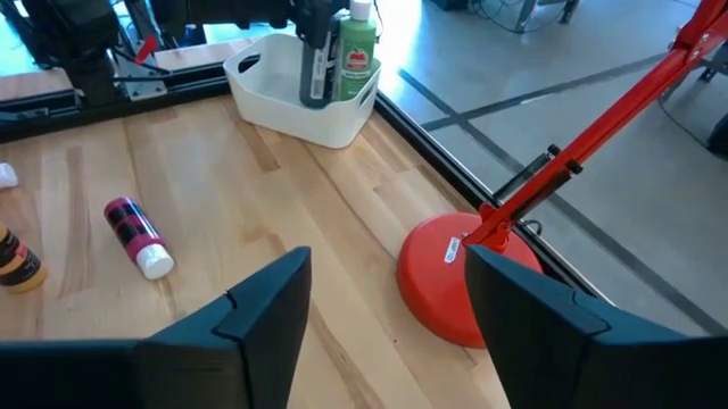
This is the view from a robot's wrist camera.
- Would the green bottle at (x=357, y=51) remain out ahead of the end effector after it moves 0.66 m forward? (yes/no)
= no
- Please state the horizontal and vertical adjustment that aligns the gripper's axis with the green bottle at (x=357, y=51). Use meters. Number only. Positive means right and down.
= -0.017, -0.069
